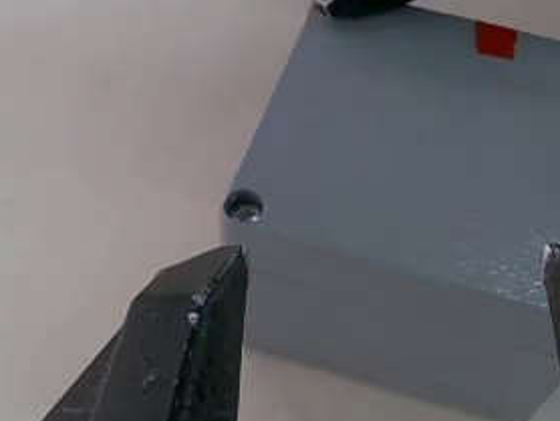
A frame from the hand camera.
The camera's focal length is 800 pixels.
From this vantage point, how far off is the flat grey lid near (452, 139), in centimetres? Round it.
16
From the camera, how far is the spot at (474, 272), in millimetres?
144
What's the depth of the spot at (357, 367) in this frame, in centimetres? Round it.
18
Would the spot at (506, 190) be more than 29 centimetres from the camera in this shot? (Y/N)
N
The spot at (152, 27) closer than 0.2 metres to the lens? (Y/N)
N
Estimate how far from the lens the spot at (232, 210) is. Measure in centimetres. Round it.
15
